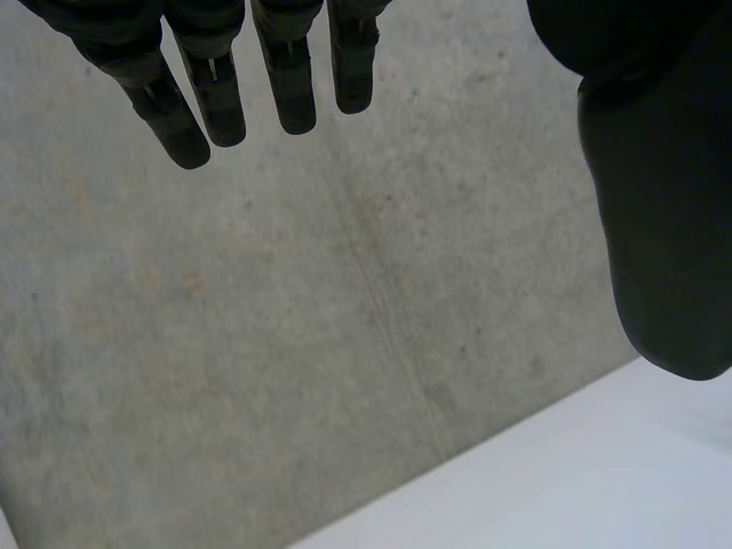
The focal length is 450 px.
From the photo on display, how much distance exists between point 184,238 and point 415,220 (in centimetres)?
35.3

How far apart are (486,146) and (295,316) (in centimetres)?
42.8

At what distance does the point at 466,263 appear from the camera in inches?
29.20

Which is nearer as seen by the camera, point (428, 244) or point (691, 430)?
point (691, 430)

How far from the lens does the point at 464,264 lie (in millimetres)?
741

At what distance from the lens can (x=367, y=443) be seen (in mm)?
688

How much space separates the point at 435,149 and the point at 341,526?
1.970 ft

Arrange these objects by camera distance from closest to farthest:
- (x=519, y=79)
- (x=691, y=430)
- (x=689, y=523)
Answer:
1. (x=689, y=523)
2. (x=691, y=430)
3. (x=519, y=79)

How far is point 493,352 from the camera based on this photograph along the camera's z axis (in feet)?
2.440

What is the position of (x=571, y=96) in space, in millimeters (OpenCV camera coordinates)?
(369, -329, 806)

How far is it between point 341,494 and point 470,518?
0.688 feet

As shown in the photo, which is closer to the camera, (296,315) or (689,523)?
(689,523)

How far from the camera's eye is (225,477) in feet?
2.093

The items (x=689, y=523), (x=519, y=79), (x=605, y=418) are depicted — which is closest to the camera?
(x=689, y=523)

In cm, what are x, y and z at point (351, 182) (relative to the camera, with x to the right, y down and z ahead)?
(-2.4, -15.1, 70.6)

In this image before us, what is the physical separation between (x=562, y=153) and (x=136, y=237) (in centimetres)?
71.1

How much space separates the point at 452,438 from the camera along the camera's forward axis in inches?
28.30

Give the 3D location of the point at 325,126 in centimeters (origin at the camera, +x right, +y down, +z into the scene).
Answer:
(-6.5, -23.8, 70.1)

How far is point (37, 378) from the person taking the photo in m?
0.592

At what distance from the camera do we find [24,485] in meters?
0.582

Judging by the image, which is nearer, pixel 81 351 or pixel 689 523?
pixel 689 523

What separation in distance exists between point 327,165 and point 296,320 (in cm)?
24.5

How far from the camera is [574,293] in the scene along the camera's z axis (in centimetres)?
78.4
